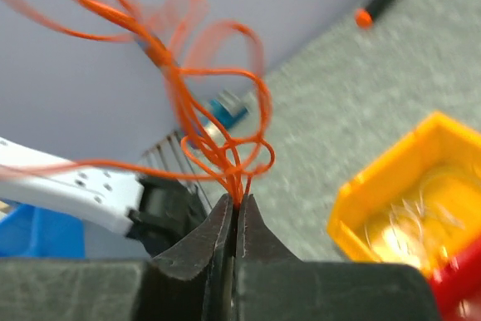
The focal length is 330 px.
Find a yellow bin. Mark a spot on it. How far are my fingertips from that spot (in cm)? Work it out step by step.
Where the fingertips would meet: pixel (238, 202), depth ≈ 14.9 cm
Yellow bin: pixel (429, 196), depth ≈ 38.7 cm
Forward = object depth - fingertip depth = 38.7 - 14.9 = 23.8 cm
Right of the fingertips ≈ 22.0 cm
Down from the fingertips ≈ 2.3 cm
Total distance = √(forward² + right² + down²) = √(23.8² + 22.0² + 2.3²) = 32.5 cm
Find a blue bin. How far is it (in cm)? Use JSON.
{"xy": [34, 232], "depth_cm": 53.4}
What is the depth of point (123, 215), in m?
0.38
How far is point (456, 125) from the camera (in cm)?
34.0
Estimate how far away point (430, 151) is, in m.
0.38
